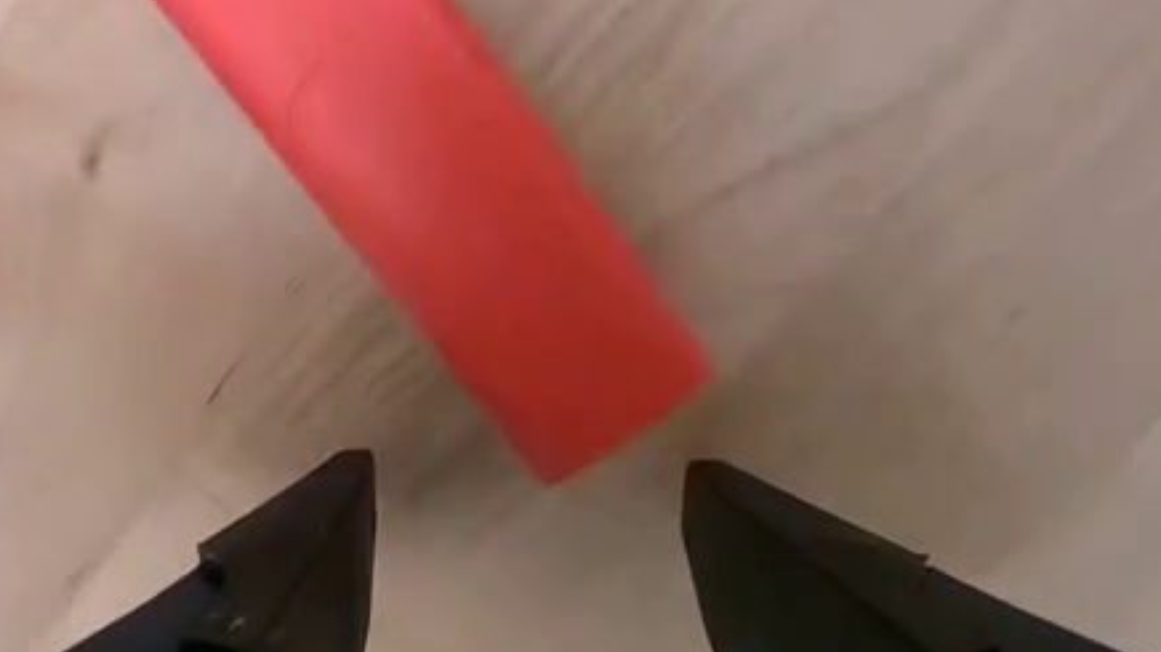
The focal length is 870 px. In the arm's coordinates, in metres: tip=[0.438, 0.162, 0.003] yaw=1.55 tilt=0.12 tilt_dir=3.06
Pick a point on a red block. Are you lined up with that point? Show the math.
Red block: at (414, 153)
Going straight down, the gripper lands at: (539, 497)
Gap right in the picture ≈ -0.016 m
Gap up in the picture ≈ 0.044 m
Picture right, in the arm's axes = (cos(yaw), sin(yaw)) = (cos(1.55), sin(1.55)) = (0.021, 1.000)
Picture up, in the arm's axes = (-sin(yaw), cos(yaw)) = (-1.000, 0.021)
Move = gap right * picture right + gap up * picture up = -0.016 * (0.021, 1.000) + 0.044 * (-1.000, 0.021) = (-0.044, -0.015) m
Target = tip + move = (0.438, 0.162) + (-0.044, -0.015) = (0.394, 0.147) m
Length of the move = sqrt((-0.044)^2 + (-0.015)^2) = 0.046 m
Lined up (within 0.02 m)? 0.046 >= 0.02, so no
